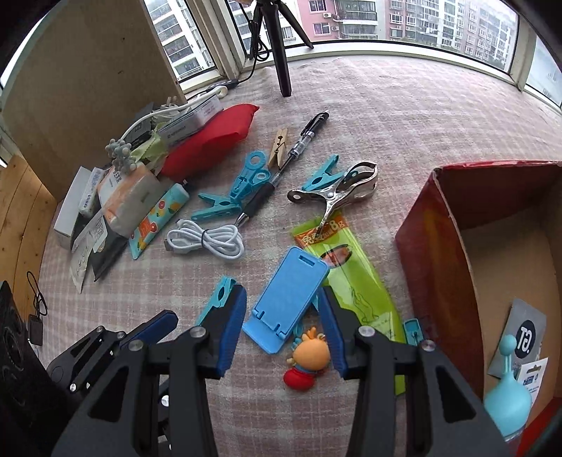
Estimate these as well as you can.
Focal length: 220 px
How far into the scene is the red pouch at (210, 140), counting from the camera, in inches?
Somewhere near 7.2 in.
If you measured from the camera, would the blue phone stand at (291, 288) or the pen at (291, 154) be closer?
The blue phone stand, it seems.
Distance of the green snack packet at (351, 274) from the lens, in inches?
Maybe 6.0 in.
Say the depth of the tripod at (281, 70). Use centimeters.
24.6 cm, roughly.
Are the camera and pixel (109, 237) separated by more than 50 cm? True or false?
False
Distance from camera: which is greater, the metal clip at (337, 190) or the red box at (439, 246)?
Probably the metal clip.
